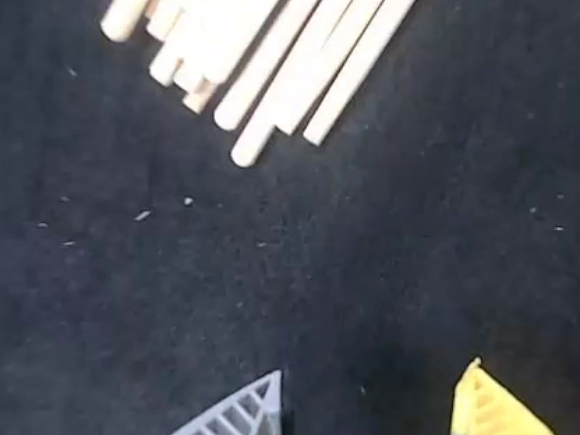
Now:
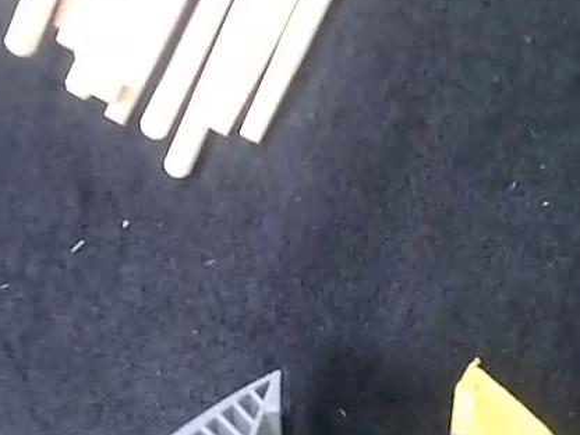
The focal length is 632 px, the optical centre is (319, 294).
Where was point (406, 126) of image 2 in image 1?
[448, 147]
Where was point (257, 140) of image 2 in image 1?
[317, 142]
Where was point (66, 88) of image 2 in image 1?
[149, 73]
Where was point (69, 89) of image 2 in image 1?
[152, 75]
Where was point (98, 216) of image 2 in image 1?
[164, 191]
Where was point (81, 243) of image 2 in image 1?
[146, 213]
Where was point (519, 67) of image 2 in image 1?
[551, 109]
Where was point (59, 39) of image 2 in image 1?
[149, 29]
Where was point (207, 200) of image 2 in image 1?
[265, 189]
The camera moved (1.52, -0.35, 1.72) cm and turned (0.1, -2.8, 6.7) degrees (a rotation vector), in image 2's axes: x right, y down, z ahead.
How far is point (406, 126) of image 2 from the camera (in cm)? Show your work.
Same point in image 1: (448, 147)
Lens distortion: small
Without the rotation = (448, 147) rotated by (-0.1, 2.8, -6.7) degrees = (462, 131)
Shift in x = 462 − 406 = 56 px
Pixels from centre = 462 − 319 = 143 px
Depth = (focal length × move right − pixels from centre × move ahead) ÷ shift = (632 × 1.52 − 143 × 1.72) ÷ 56 = (960.64 − 245.96) ÷ 56 = 714.68 ÷ 56 = 12.8 cm
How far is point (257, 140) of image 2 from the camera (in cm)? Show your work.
Same point in image 1: (317, 142)
Lens distortion: small
Without the rotation = (317, 142) rotated by (-0.1, 2.8, -6.7) degrees = (330, 143)
Shift in x = 330 − 257 = 73 px
Pixels from centre = 330 − 319 = 11 px
Depth = (focal length × move right − pixels from centre × move ahead) ÷ shift = (632 × 1.52 − 11 × 1.72) ÷ 73 = (960.64 − 18.92) ÷ 73 = 941.72 ÷ 73 = 12.9 cm
